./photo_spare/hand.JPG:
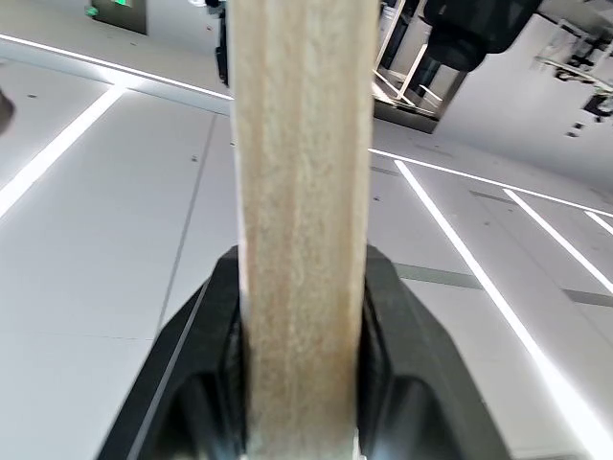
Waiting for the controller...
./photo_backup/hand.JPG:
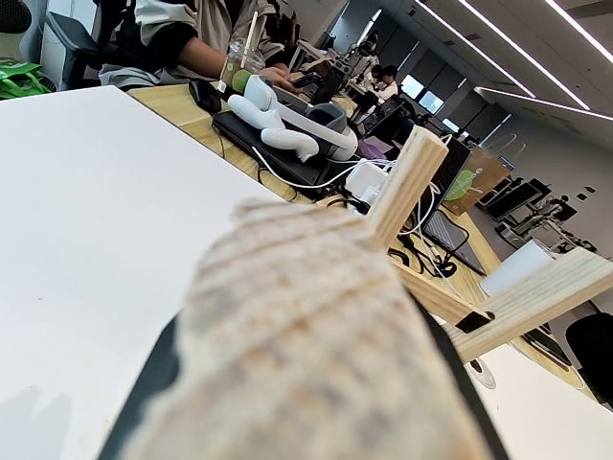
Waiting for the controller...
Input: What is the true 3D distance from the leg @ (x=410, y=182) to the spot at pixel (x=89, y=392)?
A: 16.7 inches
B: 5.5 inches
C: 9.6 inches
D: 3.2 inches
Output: C: 9.6 inches
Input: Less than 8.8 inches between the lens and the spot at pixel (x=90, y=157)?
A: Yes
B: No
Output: B: No
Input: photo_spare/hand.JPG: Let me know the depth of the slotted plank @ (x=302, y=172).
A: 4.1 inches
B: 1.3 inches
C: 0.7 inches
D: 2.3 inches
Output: D: 2.3 inches
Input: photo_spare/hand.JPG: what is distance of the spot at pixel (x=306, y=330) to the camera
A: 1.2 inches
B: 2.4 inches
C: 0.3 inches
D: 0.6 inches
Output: B: 2.4 inches
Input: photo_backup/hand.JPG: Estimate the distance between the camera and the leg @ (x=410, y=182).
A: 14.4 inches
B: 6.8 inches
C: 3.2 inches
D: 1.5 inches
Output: B: 6.8 inches
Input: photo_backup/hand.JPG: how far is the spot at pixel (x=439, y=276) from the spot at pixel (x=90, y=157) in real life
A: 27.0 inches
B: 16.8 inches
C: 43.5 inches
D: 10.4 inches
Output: A: 27.0 inches
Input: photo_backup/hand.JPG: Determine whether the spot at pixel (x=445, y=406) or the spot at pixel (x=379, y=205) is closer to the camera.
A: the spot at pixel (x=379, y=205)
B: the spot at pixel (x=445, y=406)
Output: B: the spot at pixel (x=445, y=406)
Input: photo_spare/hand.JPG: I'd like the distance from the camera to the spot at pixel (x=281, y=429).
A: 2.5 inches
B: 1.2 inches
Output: A: 2.5 inches
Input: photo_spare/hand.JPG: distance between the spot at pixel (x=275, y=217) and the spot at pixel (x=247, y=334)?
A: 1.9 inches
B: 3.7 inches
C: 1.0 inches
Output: C: 1.0 inches
